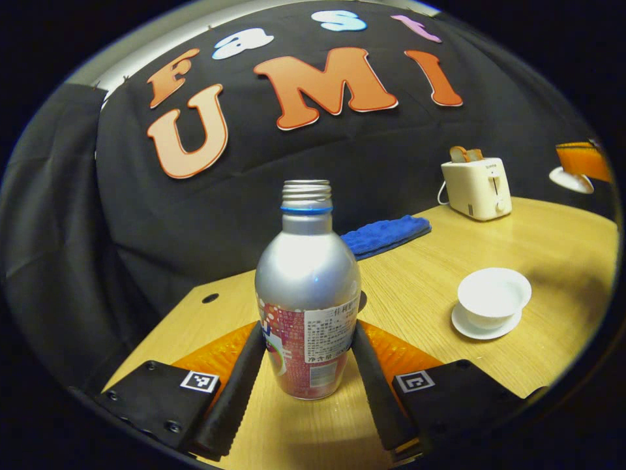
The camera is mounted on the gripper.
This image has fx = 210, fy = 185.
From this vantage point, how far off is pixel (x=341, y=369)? 0.126 meters
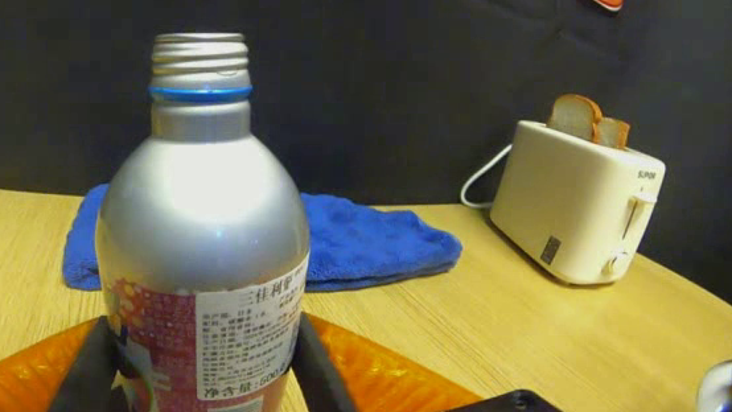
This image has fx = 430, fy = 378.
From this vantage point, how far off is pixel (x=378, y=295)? 0.353 meters
